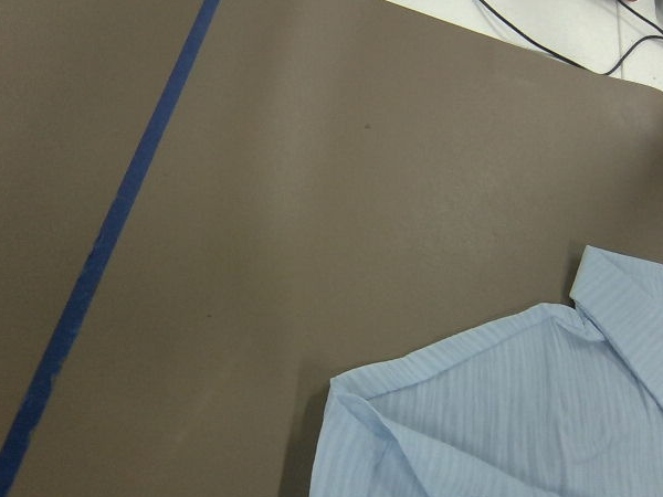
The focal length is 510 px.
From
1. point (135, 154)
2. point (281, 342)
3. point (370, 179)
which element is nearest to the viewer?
point (281, 342)

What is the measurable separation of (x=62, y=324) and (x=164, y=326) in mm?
46

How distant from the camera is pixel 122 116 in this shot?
0.949 ft

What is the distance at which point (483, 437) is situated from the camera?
26.1cm

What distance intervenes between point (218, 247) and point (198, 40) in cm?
14.2

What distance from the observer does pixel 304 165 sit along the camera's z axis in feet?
0.993

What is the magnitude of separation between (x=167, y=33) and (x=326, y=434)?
0.254 meters

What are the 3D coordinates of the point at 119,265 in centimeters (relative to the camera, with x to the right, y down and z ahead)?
(-10.6, 0.9, 25.6)

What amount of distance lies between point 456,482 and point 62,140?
26.9 cm

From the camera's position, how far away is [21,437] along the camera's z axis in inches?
8.60

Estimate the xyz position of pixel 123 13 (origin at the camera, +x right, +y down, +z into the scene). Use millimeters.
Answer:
(-129, -145, 317)

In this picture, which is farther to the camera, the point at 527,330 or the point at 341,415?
the point at 527,330

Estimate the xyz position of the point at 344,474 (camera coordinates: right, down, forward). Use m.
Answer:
(0.006, 0.106, 0.240)

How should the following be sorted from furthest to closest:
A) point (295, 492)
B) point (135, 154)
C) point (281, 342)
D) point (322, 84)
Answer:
point (322, 84), point (135, 154), point (281, 342), point (295, 492)

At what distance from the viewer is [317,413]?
0.816 feet

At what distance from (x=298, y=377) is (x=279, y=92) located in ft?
0.573

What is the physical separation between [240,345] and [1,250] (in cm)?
12.4

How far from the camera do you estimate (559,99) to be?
371mm

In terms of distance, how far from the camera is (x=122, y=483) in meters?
0.220

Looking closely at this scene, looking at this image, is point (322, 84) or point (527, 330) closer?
point (527, 330)

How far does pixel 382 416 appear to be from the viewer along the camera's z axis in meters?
0.254

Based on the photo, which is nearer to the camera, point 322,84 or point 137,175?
point 137,175

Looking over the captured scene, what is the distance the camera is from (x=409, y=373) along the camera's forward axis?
10.47 inches
